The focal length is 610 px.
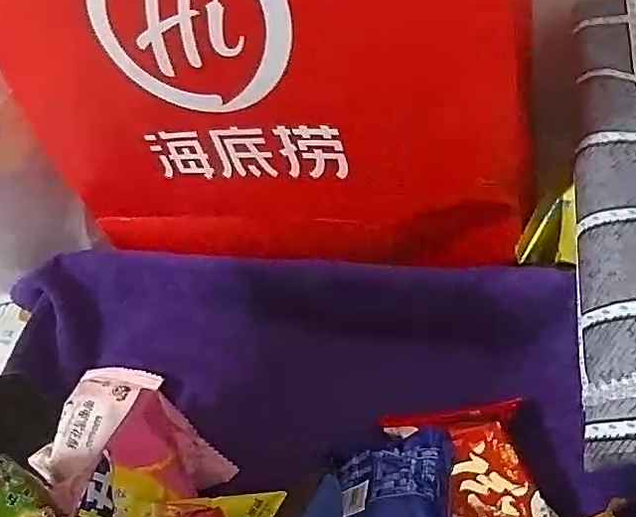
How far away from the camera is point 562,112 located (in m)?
0.310

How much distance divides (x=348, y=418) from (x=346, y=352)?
0.103 feet

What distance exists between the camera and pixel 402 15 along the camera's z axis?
0.598 ft

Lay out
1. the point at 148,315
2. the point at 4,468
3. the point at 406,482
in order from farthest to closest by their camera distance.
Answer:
the point at 148,315 → the point at 4,468 → the point at 406,482

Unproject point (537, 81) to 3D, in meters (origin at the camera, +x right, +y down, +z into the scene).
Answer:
(0.113, -0.099, 0.308)

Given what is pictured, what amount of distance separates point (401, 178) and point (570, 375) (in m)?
0.102

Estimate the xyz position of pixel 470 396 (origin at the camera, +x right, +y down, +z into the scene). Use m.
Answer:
(0.061, 0.056, 0.238)

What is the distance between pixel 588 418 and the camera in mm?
188

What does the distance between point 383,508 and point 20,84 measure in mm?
237

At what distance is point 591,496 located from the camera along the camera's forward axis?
0.198 m

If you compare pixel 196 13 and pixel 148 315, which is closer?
pixel 196 13

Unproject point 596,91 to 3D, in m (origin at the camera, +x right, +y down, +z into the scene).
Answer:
(0.117, -0.076, 0.240)

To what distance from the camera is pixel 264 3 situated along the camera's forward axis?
19.0 centimetres

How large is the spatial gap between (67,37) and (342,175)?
0.130 meters

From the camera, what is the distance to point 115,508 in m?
0.184

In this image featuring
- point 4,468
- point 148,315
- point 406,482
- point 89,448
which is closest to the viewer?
point 406,482

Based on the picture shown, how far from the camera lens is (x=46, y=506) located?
8.72 inches

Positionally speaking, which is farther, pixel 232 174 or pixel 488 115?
pixel 232 174

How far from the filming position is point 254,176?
0.854ft

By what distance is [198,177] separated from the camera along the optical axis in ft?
0.890

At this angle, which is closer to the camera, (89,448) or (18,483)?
(18,483)

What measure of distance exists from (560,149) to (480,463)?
0.144 metres

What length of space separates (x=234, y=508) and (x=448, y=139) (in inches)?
5.95
